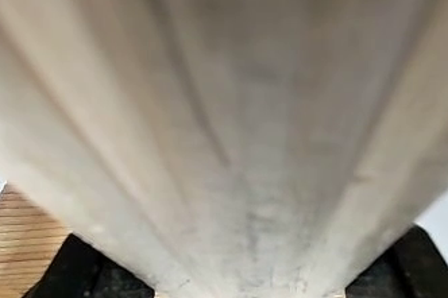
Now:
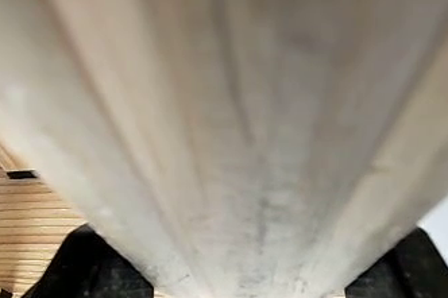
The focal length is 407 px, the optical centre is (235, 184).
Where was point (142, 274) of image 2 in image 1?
on the gripper
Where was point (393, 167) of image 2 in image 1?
moved
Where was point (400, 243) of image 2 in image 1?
on the gripper
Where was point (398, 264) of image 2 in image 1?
on the gripper
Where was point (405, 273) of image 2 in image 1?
on the gripper
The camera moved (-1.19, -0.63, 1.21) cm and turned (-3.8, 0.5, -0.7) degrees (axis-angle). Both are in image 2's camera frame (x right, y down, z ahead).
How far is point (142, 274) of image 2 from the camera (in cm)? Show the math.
In image 1: it moves with the camera, so can't triangulate
Estimated depth ≈ 8.0 cm
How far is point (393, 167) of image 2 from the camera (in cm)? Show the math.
In image 1: it moved, so can't triangulate
Estimated depth ≈ 5.3 cm
